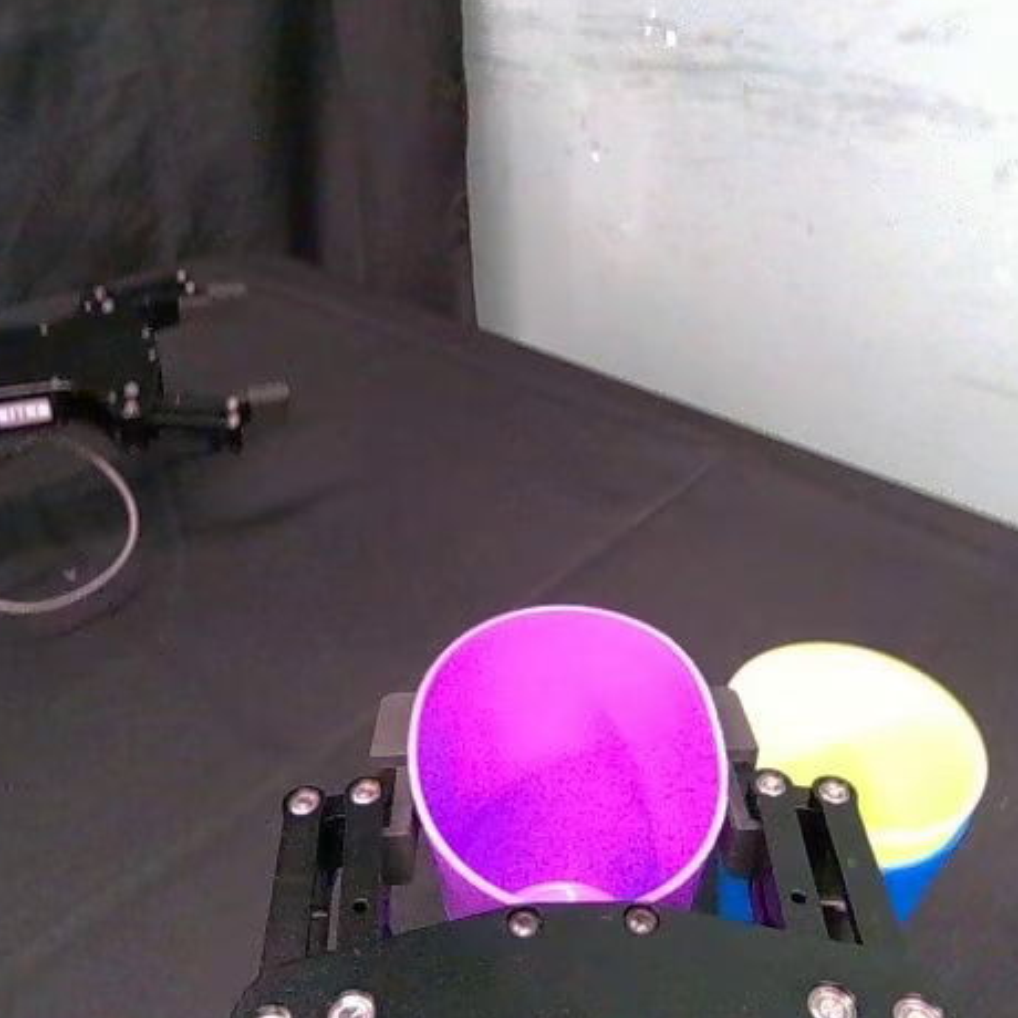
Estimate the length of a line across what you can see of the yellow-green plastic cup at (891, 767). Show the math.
Physical size ≈ 6.5 cm
Edges: (778, 646), (960, 842)
Apparent size = √((960 − 778)² + (842 − 646)²) = 267 px
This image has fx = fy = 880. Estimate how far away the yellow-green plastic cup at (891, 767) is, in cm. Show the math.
Distance = focal length × physical size / apparent size = 880 × 6.5 / 267 = 21.4 cm
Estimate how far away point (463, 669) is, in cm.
17.8
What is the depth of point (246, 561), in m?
0.442
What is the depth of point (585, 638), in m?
0.181
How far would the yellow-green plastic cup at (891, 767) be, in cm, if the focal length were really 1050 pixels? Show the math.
Distance = focal length × physical size / apparent size = 1050 × 6.5 / 267 = 25.6 cm
